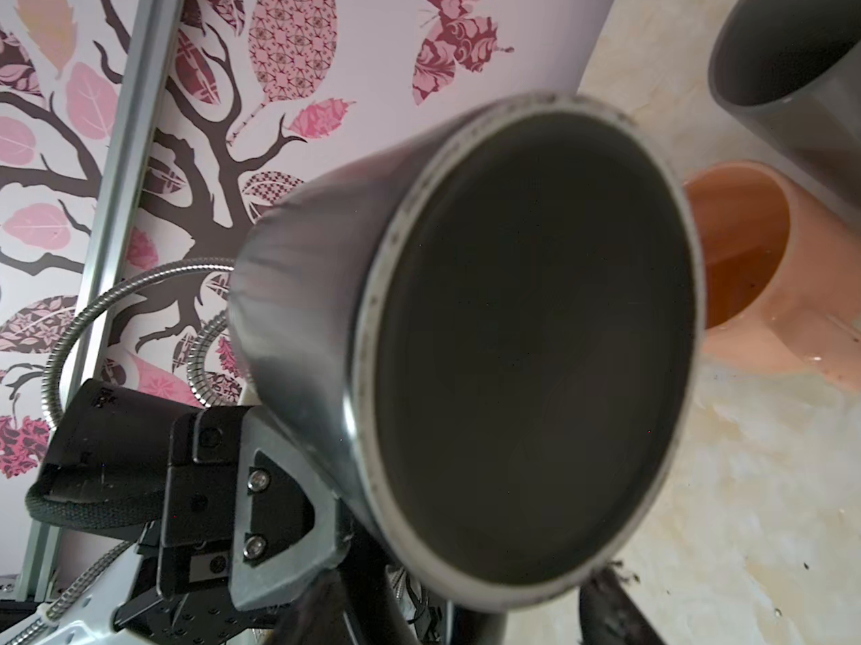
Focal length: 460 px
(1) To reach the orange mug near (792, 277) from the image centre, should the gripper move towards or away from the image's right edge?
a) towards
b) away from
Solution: a
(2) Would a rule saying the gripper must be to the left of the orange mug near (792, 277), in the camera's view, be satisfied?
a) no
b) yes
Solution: b
